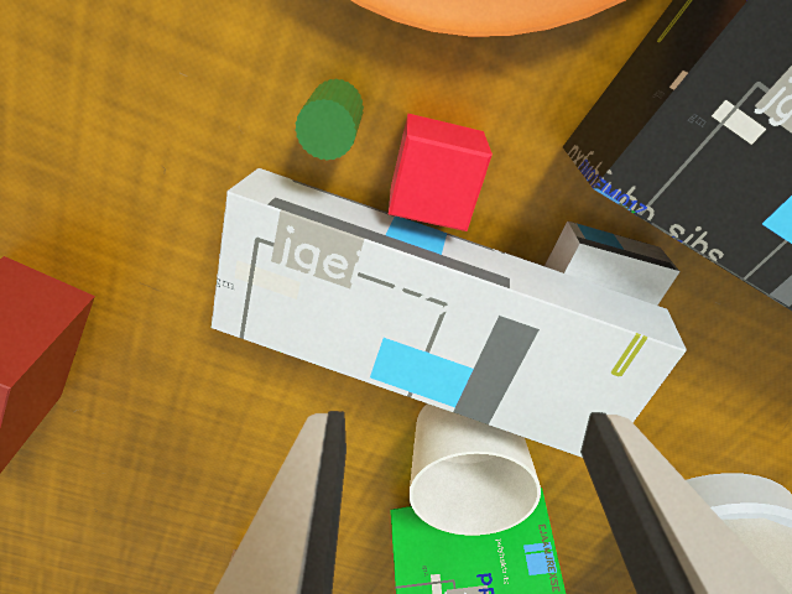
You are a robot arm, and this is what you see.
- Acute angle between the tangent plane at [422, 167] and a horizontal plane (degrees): 0
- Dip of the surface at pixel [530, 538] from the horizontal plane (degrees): 67
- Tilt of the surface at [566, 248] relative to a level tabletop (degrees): 90
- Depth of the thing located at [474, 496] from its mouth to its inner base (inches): 1.4
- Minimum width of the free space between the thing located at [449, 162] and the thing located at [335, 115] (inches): 0.6
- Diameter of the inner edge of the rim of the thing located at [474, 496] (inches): 2.0
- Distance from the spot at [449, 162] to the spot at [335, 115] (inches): 1.4
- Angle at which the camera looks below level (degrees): 57
